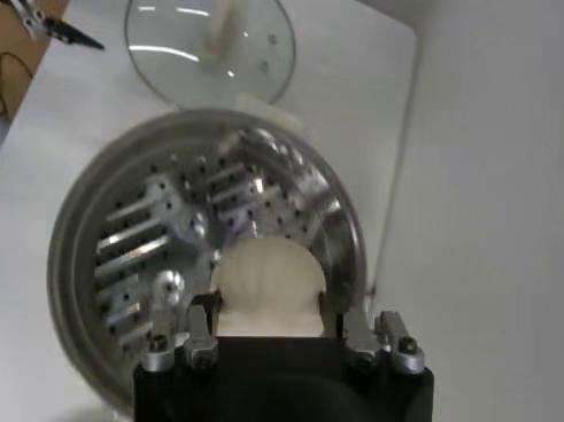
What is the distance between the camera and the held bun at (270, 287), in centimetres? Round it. roughly 22 centimetres
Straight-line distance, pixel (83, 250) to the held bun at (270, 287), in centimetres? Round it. roughly 20 centimetres
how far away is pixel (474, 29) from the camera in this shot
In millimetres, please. roughly 603 millimetres
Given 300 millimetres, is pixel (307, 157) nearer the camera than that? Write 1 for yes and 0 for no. 0
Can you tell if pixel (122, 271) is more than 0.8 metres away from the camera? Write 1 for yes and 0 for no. 0
